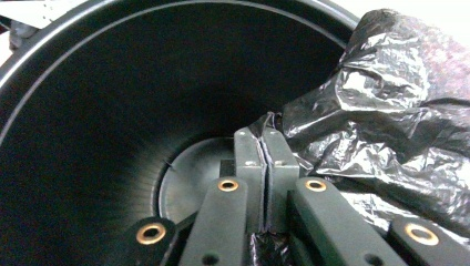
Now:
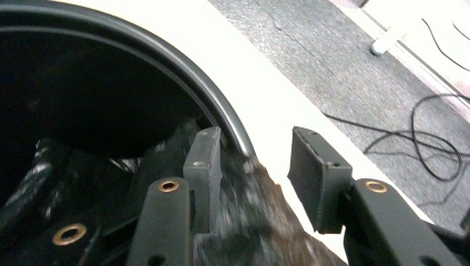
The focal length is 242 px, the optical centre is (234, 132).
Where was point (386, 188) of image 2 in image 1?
on the gripper
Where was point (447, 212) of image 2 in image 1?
out of view
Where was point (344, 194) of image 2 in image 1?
on the gripper
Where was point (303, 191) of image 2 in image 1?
on the gripper
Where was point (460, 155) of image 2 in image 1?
out of view
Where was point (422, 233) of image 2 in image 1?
on the gripper
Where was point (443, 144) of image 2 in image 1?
out of view
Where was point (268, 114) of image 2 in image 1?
hidden
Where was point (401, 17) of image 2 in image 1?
out of view
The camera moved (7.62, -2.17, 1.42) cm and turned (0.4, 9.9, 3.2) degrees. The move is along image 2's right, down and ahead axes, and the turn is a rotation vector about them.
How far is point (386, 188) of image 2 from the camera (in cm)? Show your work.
Match in image 1: it moves with the camera, so can't triangulate
Estimated depth ≈ 6.6 cm
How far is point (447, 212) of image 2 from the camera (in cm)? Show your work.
Match in image 1: out of view, so can't triangulate
Estimated depth ≈ 114.5 cm
